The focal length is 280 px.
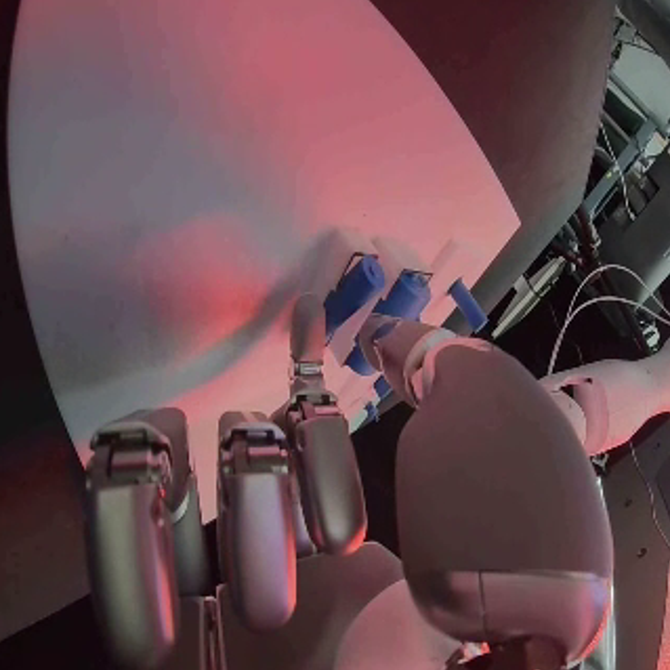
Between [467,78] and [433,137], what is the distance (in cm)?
2.8

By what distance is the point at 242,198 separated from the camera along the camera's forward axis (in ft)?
0.277

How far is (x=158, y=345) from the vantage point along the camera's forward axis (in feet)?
0.320

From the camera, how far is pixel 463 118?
0.384ft

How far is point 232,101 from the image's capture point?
0.063 m

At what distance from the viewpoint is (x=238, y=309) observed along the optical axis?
0.379 feet

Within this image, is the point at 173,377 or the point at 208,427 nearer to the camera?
the point at 173,377

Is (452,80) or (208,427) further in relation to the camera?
(208,427)

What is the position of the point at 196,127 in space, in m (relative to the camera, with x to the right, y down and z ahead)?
(-0.035, -0.043, 0.061)

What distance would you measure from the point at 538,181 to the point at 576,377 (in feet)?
0.771

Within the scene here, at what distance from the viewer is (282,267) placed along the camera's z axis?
117 millimetres

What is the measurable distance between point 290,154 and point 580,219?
0.803m

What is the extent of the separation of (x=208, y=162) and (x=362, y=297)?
0.239 feet

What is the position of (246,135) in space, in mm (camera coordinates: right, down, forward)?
(-25, -45, 72)

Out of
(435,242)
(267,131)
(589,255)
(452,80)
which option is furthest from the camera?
(589,255)

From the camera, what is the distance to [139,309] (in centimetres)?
8.3

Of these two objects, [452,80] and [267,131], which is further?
[452,80]

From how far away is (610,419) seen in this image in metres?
0.269

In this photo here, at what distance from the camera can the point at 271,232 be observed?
101 mm

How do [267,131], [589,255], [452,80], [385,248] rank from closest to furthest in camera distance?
[267,131]
[452,80]
[385,248]
[589,255]

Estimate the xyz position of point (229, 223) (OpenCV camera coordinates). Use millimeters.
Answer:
(-34, -30, 88)

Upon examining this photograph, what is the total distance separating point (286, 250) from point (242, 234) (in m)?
0.022

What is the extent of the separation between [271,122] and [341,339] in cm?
10.7
